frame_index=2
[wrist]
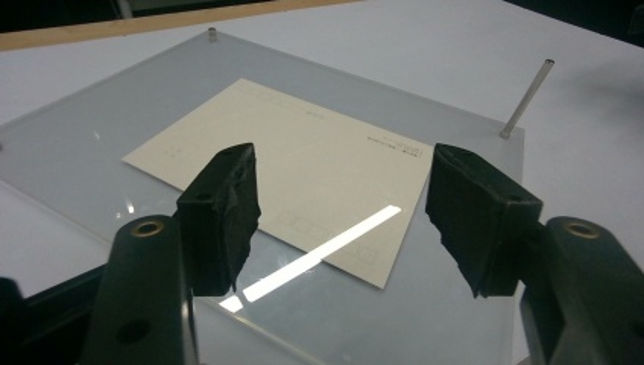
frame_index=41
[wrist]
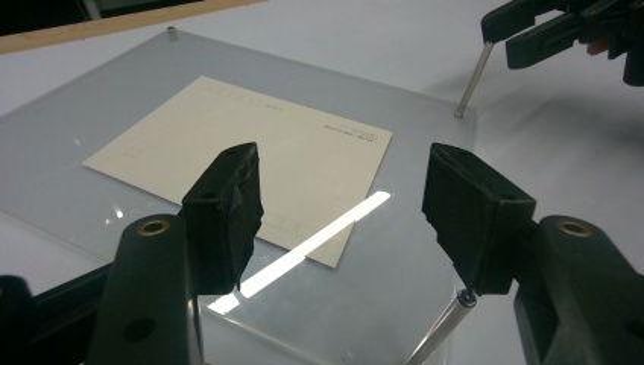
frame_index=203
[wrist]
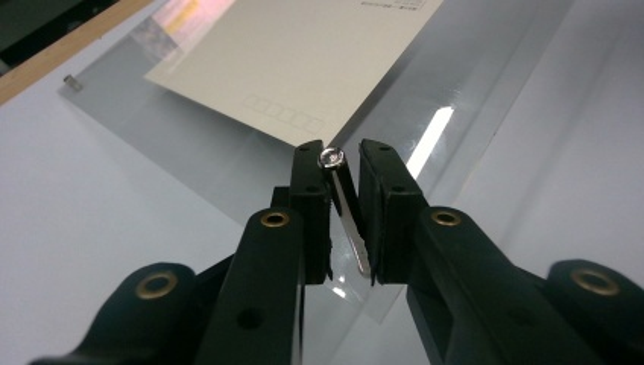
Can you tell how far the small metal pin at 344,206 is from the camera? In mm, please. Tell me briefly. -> Close to 100mm.
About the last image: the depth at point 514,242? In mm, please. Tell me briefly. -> Roughly 164mm.
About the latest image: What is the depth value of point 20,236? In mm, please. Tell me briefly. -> 207mm or so.
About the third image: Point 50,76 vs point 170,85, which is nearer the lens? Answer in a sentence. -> Point 170,85 is nearer the lens.
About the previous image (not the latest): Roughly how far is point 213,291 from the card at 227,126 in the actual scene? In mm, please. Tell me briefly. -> About 202mm.
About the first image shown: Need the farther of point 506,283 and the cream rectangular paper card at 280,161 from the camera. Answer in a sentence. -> I think the cream rectangular paper card at 280,161.
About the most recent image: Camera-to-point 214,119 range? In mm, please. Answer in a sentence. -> The camera is 243mm from point 214,119.
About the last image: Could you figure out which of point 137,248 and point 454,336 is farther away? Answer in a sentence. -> Point 137,248 is the more distant one.
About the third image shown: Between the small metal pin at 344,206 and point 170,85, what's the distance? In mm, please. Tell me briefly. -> Looks like 225mm.
